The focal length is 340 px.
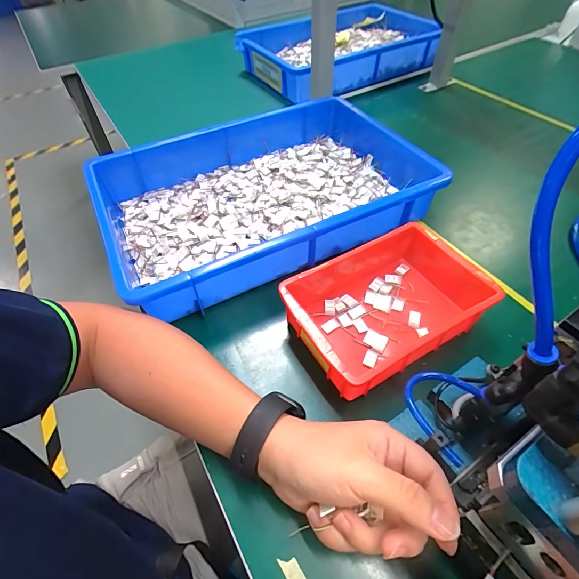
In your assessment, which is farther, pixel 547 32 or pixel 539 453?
pixel 547 32

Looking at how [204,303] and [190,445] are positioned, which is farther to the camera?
[190,445]

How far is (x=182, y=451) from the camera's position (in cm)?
49.1

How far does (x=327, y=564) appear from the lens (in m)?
0.265

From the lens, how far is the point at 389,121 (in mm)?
711

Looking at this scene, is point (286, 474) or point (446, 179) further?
point (446, 179)

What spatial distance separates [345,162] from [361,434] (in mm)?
463

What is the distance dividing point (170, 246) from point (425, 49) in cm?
78.5

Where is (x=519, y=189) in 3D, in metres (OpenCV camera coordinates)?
(0.366, -0.160, 0.556)

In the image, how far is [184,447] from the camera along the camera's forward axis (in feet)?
1.615

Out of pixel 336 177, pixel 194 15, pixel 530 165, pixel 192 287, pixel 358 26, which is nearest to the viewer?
pixel 192 287

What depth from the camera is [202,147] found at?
0.564 metres

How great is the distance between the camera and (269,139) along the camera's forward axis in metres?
0.608

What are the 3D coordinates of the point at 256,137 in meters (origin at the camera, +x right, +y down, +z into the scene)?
(-0.058, -0.265, 0.599)

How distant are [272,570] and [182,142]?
547mm

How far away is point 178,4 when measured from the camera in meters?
1.222

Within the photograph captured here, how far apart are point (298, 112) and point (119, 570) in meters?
0.646

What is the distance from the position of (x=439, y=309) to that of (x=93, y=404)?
3.251 feet

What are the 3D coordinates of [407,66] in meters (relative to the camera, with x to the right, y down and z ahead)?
(0.283, -0.539, 0.836)

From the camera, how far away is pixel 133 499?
0.455 metres

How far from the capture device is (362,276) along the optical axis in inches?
16.97

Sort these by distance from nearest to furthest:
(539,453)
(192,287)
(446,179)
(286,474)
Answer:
(539,453), (286,474), (192,287), (446,179)

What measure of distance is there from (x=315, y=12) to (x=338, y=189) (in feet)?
0.999
